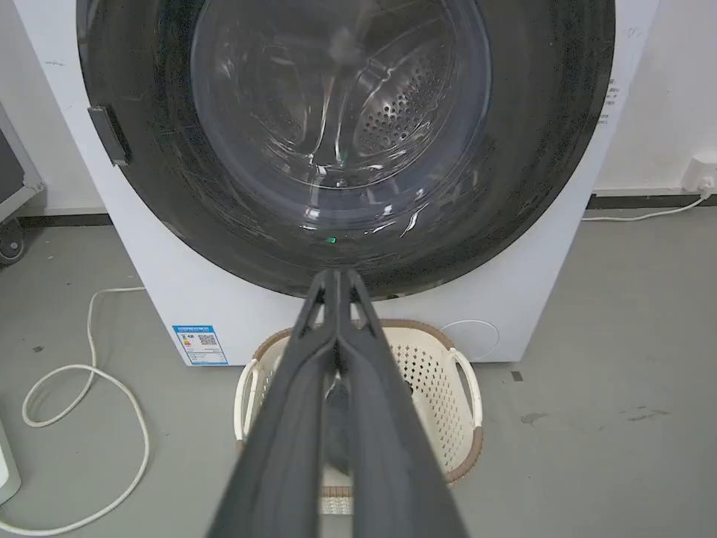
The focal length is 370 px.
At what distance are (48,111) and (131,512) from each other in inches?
38.98

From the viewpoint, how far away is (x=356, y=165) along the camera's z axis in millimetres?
455

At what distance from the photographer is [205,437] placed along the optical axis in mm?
594

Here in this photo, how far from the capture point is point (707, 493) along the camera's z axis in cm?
50.7

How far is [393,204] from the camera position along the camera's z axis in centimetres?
46.2

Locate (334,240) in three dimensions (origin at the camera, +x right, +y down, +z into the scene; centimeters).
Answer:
(-3.1, -3.4, 45.2)

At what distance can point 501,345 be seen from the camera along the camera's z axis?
624 mm

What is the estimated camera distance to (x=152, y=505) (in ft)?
1.695

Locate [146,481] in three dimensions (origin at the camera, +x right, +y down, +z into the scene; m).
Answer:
(-0.327, 0.329, 0.543)

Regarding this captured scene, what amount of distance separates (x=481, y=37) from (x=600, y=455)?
60.7 centimetres

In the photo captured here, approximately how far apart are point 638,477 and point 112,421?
2.797 feet

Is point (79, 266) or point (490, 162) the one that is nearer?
point (490, 162)

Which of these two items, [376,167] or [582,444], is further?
[582,444]

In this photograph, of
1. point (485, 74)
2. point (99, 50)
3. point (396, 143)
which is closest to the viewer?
point (99, 50)

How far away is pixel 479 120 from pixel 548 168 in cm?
8.9

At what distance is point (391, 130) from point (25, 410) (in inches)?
32.03

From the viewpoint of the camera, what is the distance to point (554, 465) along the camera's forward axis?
54.9 cm

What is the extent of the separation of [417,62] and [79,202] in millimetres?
1147

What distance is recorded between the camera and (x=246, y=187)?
0.448 metres

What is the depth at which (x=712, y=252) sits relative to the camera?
2.974 ft

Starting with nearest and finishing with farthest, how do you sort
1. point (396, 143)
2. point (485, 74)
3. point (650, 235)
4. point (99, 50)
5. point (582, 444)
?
point (99, 50) < point (485, 74) < point (396, 143) < point (582, 444) < point (650, 235)

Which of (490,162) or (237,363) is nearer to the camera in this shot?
(490,162)

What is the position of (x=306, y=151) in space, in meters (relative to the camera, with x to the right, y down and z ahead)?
(-0.065, -0.144, 0.443)
